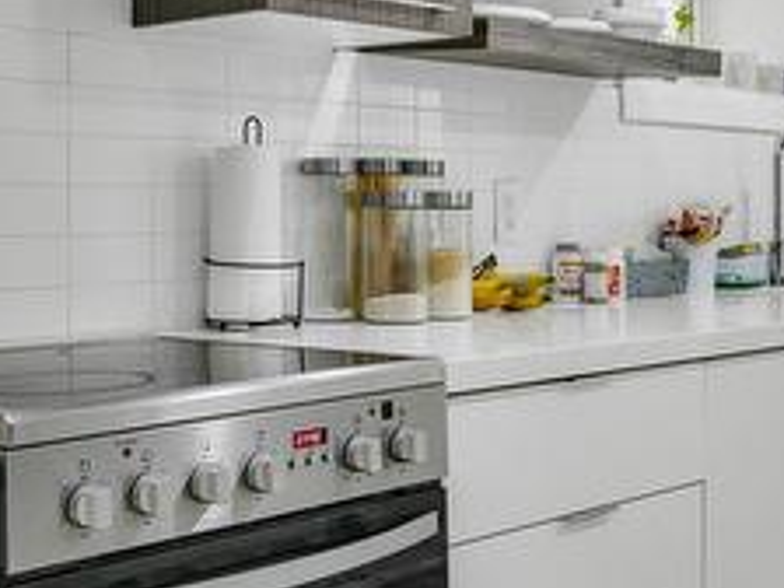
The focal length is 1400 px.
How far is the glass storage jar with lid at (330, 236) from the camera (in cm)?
277.0
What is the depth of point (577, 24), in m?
2.887
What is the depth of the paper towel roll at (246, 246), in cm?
246.5
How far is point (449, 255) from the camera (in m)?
2.760
